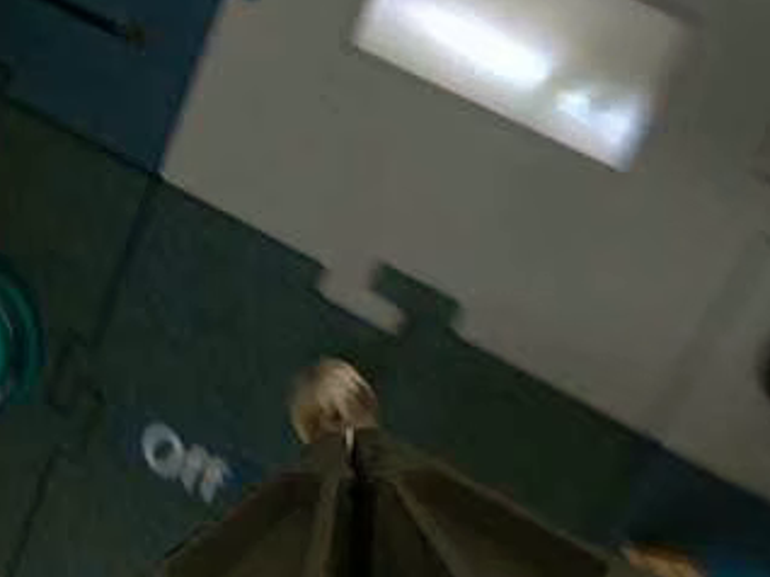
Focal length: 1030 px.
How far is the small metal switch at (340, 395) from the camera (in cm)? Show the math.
Physical size ≈ 1.6 cm
Opposite edges: (289, 407), (372, 388)
Apparent size = √((372 − 289)² + (407 − 388)²) = 85 px
Distance = focal length × physical size / apparent size = 1030 × 1.6 / 85 = 19.4 cm
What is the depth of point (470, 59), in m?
0.170
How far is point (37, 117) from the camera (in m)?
0.201
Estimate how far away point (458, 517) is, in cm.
10.5
